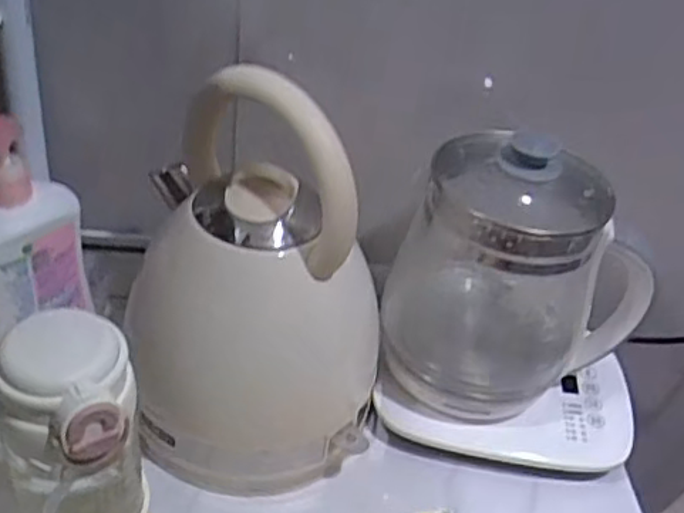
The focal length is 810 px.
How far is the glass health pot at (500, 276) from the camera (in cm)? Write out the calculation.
Edges: (504, 129), (504, 419)
Real span ≈ 21.5 cm
Span in the image = 419 - 129 = 290 px
Distance = focal length · real span / span in the image = 810 · 21.5 / 290 = 60.1 cm
